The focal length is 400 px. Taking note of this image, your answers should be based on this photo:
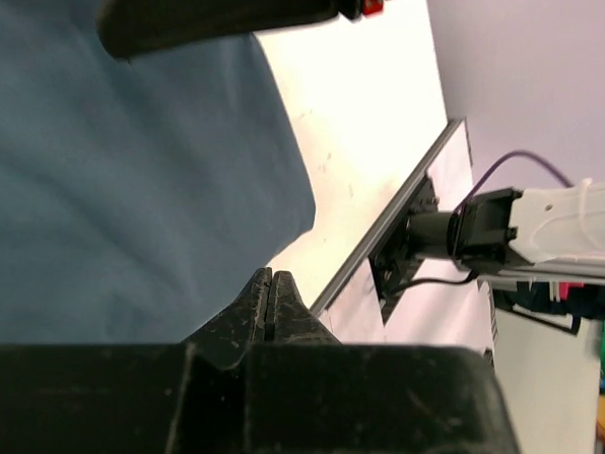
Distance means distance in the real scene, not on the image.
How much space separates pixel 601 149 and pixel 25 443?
2.584 feet

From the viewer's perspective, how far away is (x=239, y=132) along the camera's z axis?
0.25 m

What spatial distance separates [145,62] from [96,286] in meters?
0.11

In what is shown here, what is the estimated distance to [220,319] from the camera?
9.5cm

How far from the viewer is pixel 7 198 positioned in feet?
0.50

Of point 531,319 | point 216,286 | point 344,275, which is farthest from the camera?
point 531,319

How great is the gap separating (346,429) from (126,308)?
185 mm

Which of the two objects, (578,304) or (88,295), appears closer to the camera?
(88,295)

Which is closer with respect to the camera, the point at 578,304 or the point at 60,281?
the point at 60,281

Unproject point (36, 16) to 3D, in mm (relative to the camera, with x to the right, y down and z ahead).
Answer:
(-105, -83, 154)

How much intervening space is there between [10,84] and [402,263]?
45.5cm

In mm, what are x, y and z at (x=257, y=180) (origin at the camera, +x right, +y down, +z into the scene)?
(-30, -31, 262)

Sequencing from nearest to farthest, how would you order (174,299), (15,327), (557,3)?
(15,327)
(174,299)
(557,3)

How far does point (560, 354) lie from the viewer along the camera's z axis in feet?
7.93

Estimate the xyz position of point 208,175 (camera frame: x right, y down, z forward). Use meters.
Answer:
(-0.055, -0.030, 0.231)

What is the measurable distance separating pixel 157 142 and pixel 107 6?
86 millimetres

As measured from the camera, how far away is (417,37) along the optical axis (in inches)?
21.92

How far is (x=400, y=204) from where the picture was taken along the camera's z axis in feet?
1.69

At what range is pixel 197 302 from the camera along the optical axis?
22.3 centimetres

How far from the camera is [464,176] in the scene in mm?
733

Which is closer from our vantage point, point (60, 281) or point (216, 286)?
point (60, 281)

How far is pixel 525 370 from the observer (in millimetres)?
2384

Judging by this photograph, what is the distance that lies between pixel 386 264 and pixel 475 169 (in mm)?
384
